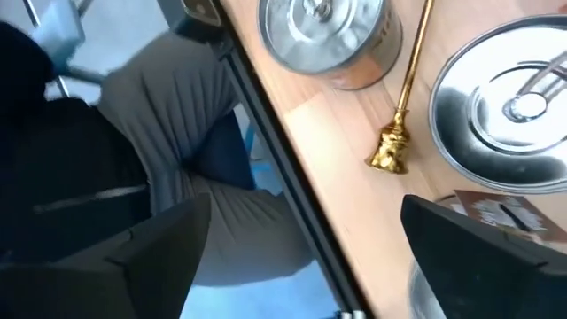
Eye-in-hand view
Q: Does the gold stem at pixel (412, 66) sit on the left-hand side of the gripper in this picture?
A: No.
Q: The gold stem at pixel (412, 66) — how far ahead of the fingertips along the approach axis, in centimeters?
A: 12.7 cm.
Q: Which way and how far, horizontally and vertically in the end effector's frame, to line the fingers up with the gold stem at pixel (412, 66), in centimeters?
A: Right by 8.6 cm, then up by 4.5 cm.
